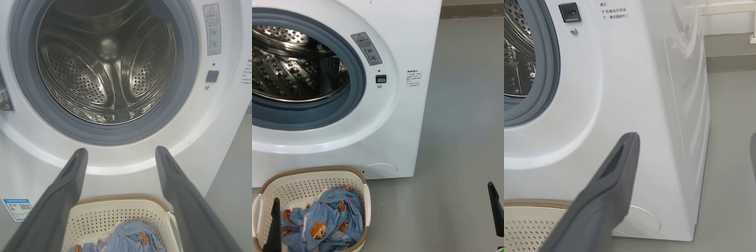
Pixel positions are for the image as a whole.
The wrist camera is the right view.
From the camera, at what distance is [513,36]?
669 millimetres

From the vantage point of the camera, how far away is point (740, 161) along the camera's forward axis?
0.681 m

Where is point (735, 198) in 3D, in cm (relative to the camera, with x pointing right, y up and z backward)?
(22.6, -15.8, -60.5)

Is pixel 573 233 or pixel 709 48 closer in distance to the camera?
pixel 573 233

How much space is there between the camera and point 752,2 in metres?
0.942

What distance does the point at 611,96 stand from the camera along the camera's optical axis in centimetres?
36.7

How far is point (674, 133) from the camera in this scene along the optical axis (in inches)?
15.68

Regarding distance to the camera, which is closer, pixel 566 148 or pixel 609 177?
pixel 609 177

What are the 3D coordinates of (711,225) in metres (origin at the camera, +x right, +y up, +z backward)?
(0.162, -0.199, -0.571)

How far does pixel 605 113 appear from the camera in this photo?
0.389m

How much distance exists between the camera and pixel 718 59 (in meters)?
1.043

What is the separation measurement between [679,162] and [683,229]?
15.2 centimetres

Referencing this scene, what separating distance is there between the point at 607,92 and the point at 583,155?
133 mm

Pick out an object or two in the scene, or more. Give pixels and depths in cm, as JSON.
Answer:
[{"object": "white washing machine", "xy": [640, 79], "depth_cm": 33.6}]

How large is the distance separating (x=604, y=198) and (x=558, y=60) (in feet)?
1.093

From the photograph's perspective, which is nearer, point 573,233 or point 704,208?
point 573,233

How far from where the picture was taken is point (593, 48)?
349mm
